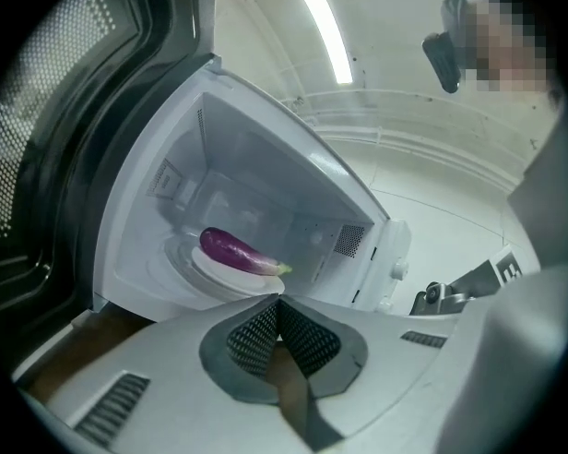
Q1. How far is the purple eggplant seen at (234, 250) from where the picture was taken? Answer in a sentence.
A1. The purple eggplant seen at (234, 250) appears at a camera distance of 19.6 cm.

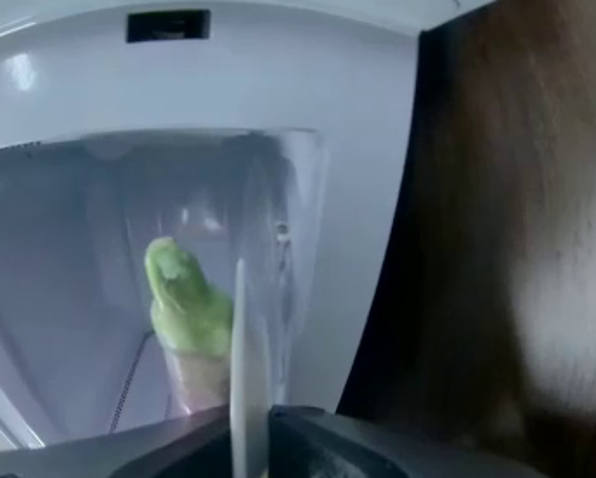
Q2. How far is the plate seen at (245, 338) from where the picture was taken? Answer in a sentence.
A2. The plate seen at (245, 338) appears at a camera distance of 9.4 cm.

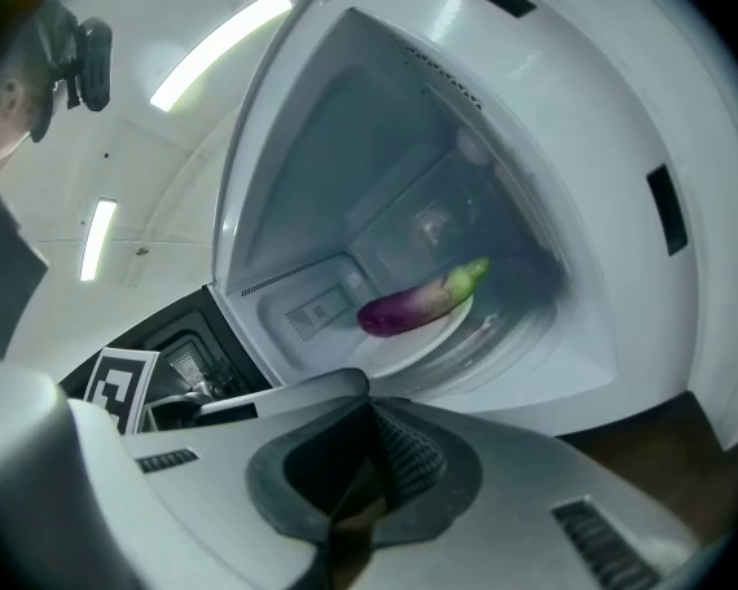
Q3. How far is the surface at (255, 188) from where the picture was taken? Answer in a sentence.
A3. The surface at (255, 188) appears at a camera distance of 10.6 cm.

